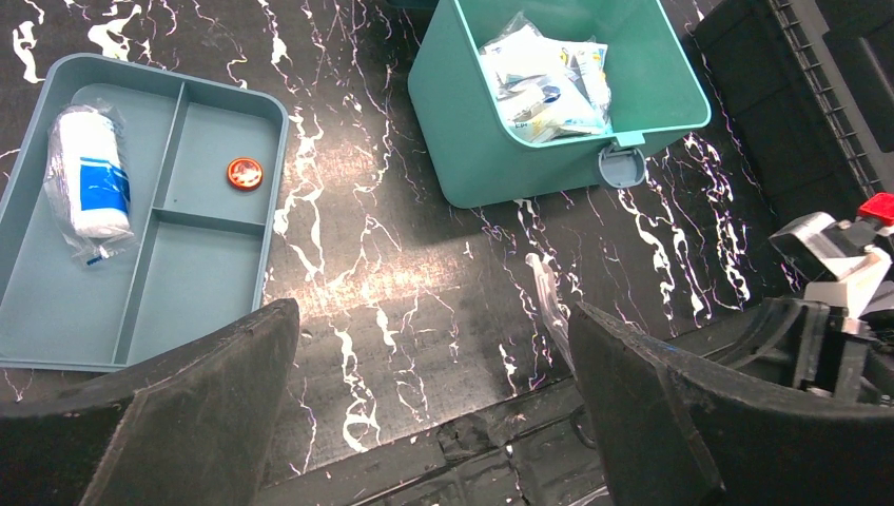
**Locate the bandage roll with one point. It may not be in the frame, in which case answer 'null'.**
(90, 185)

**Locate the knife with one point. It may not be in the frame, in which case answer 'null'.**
null

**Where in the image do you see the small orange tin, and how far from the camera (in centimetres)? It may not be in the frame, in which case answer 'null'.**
(245, 172), 35 centimetres

